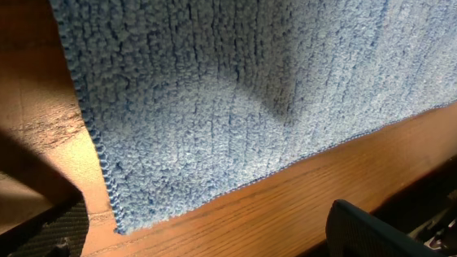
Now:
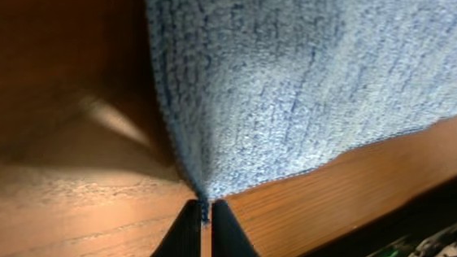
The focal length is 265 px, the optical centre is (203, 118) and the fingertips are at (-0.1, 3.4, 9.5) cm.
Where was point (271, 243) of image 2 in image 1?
[251, 254]
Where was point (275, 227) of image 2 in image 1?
[252, 238]
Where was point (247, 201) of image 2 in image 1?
[219, 215]
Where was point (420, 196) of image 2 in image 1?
[394, 196]
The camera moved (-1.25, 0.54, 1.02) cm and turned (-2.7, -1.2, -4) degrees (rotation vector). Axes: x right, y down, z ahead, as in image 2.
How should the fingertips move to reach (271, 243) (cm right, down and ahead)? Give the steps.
Match in image 1: (251, 254)
Lens distortion: small
Without the rotation = (251, 254) rotated by (2.7, 1.2, 4) degrees = (247, 242)
Parallax in x = 247 - 271 = -24 px
Pixels from centre = 247 - 203 = 44 px
Depth = (focal length · move right - pixels from centre · move ahead) / parallax = (265 · (-1.25) - 44 · 1.02) / (-24) = (-331.25 - 44.88) / (-24) = -376.13 / (-24) = 15.7 cm
Right of the camera = (x - centre x) · depth / focal length = (271 - 203) · 15.7 / 265 = 4.0 cm
Down from the camera = (y - centre y) · depth / focal length = (243 - 118) · 15.7 / 265 = 7.4 cm
Offset = (right, down, depth) - fingertips = (4.0, 7.4, 15.7) - (-0.1, 3.4, 9.5) = (4.1, 4.0, 6.2) cm
Would the fingertips close on that exact spot? no
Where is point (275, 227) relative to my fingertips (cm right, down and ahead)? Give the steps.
Match in image 1: (252, 238)
Lens distortion: small
Without the rotation = (252, 238) rotated by (2.7, 1.2, 4) degrees = (249, 227)
Parallax in x = 249 - 275 = -26 px
Pixels from centre = 249 - 203 = 46 px
Depth = (focal length · move right - pixels from centre · move ahead) / parallax = (265 · (-1.25) - 46 · 1.02) / (-26) = (-331.25 - 46.92) / (-26) = -378.17 / (-26) = 14.5 cm
Right of the camera = (x - centre x) · depth / focal length = (275 - 203) · 14.5 / 265 = 3.9 cm
Down from the camera = (y - centre y) · depth / focal length = (227 - 118) · 14.5 / 265 = 6.0 cm
Offset = (right, down, depth) - fingertips = (3.9, 6.0, 14.5) - (-0.1, 3.4, 9.5) = (4.0, 2.6, 5.0) cm
Would the fingertips close on that exact spot? no
